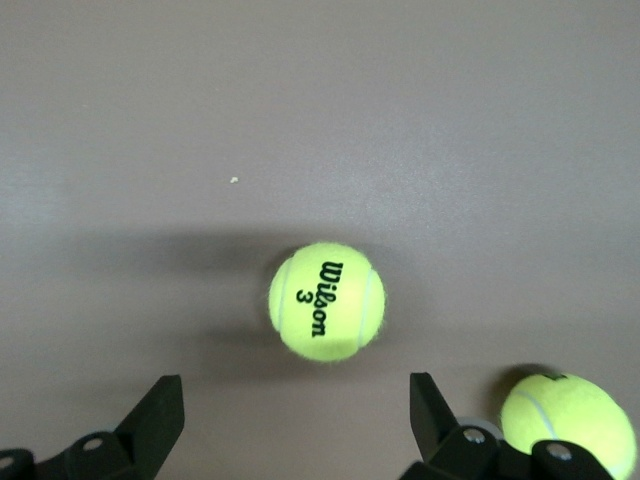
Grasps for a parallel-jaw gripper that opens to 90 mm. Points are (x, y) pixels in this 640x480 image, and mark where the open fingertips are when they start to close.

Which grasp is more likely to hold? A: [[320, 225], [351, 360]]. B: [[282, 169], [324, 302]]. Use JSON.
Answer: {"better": "A", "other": "finger_hits_object"}

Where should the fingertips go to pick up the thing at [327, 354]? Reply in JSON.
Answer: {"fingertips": [[255, 299], [397, 294]]}

